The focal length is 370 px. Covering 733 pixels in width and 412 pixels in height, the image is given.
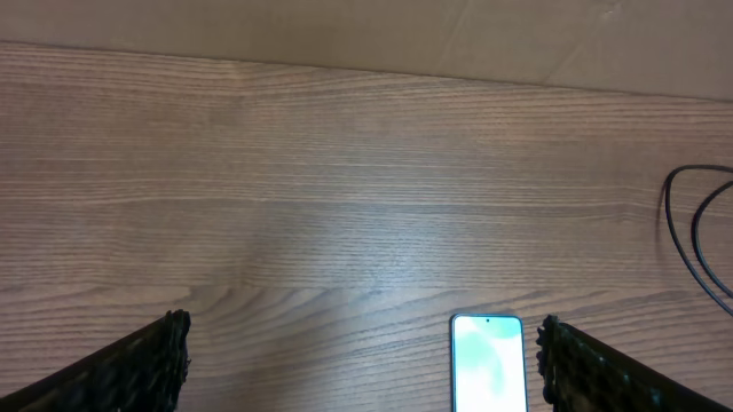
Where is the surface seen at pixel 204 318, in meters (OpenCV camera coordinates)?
(-0.157, 0.108, 0.356)

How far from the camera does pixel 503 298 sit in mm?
399

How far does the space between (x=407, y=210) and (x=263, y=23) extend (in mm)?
244

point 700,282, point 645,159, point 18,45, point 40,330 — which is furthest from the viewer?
point 645,159

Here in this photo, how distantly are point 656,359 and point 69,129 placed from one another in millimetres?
675

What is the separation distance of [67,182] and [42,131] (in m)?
0.064

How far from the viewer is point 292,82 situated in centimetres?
43.0

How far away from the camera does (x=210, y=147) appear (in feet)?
1.308

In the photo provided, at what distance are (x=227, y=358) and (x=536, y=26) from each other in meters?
0.451

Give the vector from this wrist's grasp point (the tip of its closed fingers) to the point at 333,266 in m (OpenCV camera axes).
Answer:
(-0.034, 0.027, 0.289)

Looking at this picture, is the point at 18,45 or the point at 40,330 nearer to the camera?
the point at 40,330

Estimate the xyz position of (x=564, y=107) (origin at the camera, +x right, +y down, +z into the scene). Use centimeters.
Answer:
(25.0, -12.7, 47.1)

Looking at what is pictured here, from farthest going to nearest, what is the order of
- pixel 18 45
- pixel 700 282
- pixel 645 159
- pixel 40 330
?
pixel 645 159 > pixel 700 282 > pixel 18 45 > pixel 40 330

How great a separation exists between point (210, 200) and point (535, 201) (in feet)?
1.186

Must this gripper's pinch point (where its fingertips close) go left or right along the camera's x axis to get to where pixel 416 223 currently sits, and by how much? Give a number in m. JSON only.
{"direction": "right", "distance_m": 0.054}

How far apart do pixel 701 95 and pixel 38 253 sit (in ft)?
2.640

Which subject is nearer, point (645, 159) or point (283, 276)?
point (283, 276)

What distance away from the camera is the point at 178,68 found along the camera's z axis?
41.6 centimetres

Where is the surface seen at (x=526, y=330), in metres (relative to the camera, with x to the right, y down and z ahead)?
(0.168, 0.131, 0.393)

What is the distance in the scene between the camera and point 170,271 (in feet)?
1.188

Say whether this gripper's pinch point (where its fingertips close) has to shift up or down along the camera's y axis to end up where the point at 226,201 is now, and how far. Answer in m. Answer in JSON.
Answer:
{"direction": "up", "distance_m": 0.039}

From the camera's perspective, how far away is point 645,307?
417 mm

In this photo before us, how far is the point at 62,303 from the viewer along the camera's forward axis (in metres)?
0.343

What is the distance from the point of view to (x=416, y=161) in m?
0.425

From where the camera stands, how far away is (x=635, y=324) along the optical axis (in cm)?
41.1

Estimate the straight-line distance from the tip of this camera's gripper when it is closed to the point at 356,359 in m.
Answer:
0.293

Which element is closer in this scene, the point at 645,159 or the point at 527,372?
the point at 527,372
